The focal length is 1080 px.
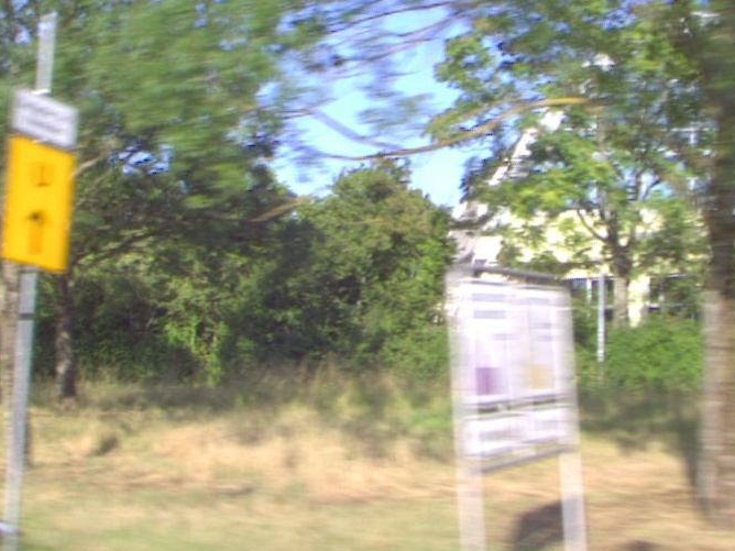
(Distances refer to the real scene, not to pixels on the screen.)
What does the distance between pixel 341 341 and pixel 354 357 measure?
1033mm

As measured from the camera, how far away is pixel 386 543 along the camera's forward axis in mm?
8639

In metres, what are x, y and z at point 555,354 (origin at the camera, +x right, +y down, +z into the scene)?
(1.30, 0.54, 7.56)

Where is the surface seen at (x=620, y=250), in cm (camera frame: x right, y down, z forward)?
(689, -63, 3007)

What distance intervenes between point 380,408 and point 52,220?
1312 cm

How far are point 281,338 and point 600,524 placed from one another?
27087mm

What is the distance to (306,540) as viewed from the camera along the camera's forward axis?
8.75m

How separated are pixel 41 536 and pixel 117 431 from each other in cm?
891

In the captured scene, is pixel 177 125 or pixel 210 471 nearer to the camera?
pixel 177 125

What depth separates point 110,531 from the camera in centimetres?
899

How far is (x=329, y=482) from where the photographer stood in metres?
12.1

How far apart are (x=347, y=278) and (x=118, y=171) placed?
13.6 m

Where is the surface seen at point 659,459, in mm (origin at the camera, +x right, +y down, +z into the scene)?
(3702, 2245, 13723)

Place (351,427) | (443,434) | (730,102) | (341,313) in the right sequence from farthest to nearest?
(341,313), (351,427), (443,434), (730,102)

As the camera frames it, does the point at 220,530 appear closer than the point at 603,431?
Yes

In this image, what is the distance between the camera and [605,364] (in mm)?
29040

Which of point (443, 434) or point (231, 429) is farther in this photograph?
point (231, 429)

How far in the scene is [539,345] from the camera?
24.1 feet

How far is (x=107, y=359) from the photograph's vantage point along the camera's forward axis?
40917mm

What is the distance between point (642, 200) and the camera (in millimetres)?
31723

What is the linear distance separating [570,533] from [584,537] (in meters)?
0.24

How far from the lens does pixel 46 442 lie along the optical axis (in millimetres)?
16801

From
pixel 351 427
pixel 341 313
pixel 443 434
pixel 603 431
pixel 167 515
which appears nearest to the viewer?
pixel 167 515
